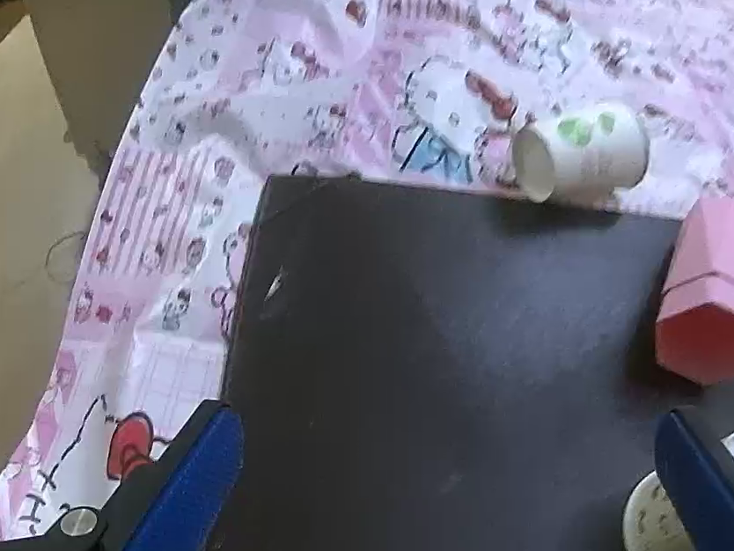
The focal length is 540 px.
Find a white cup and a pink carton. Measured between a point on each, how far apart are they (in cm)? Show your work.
White cup: pixel (583, 154), depth ≈ 34.7 cm
Pink carton: pixel (709, 333), depth ≈ 27.4 cm
Gap in the image plane ≈ 12.3 cm
Depth gap = 34.7 - 27.4 = 7.3 cm
Straight-line distance = √(gap in the image plane² + depth gap²) = √(12.3² + 7.3²) = 14.3 cm
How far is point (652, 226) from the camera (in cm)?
38.6
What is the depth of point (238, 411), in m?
0.24
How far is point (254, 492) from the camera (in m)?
0.22
